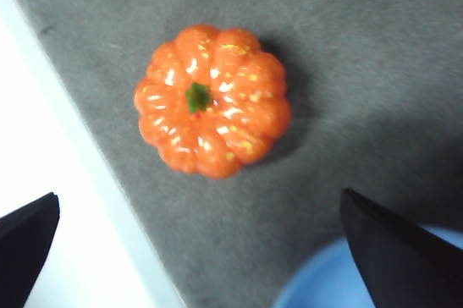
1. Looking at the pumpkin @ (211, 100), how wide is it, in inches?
3.1 in
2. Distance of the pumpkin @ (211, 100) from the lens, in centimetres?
18.9 cm
